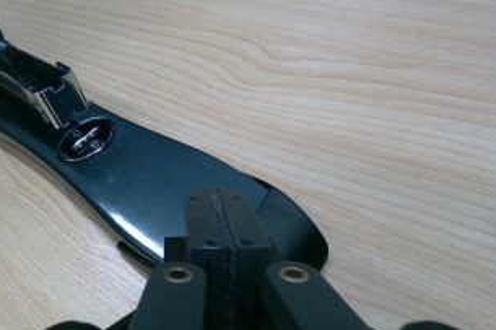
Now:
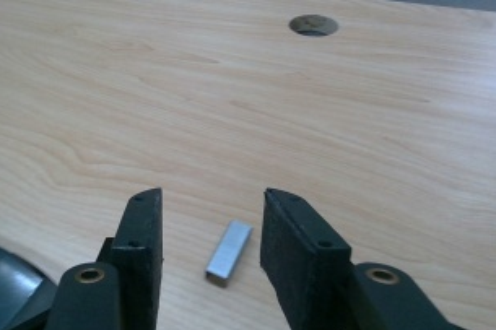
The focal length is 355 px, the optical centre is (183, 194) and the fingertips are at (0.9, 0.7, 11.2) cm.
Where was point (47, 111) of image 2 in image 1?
[214, 9]
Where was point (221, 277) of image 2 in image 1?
out of view
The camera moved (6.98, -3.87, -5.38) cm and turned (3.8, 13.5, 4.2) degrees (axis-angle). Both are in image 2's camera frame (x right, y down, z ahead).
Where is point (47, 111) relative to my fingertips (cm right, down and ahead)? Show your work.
Same point in image 1: (214, 9)
Lens distortion: small
Corrected for the turn = (214, 9) rotated by (-3.8, -13.5, -4.2) degrees = (118, 37)
Disparity in y = 37 - 111 = -74 px
Pixels from centre = 37 - 194 = -157 px
Depth = (focal length * move down - pixels from centre * move ahead) / disparity = (355 * (-3.87) - (-157) * (-5.38)) / (-74) = (-1373.85 - 844.66) / (-74) = -2218.51 / (-74) = 30.0 cm
Right of the camera = (x - centre x) * depth / focal length = (47 - 183) * 30.0 / 355 = -11.5 cm
Down from the camera = (y - centre y) * depth / focal length = (111 - 194) * 30.0 / 355 = -7.0 cm
From the fingertips = (right, down, depth) - fingertips = (-11.5, -7.0, 30.0) - (0.9, 0.7, 11.2) = (-12.4, -7.7, 18.8) cm
Between the fingers? no
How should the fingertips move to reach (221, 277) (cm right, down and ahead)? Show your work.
Same point in image 1: out of view, so can't triangulate
Estimated depth ~ 17.9 cm
Right of the camera = (x - centre x) * depth / focal length = (221 - 183) * 17.9 / 355 = 1.9 cm
Down from the camera = (y - centre y) * depth / focal length = (277 - 194) * 17.9 / 355 = 4.2 cm
From the fingertips = (right, down, depth) - fingertips = (1.9, 4.2, 17.9) - (0.9, 0.7, 11.2) = (1.0, 3.5, 6.7) cm
Between the fingers? no
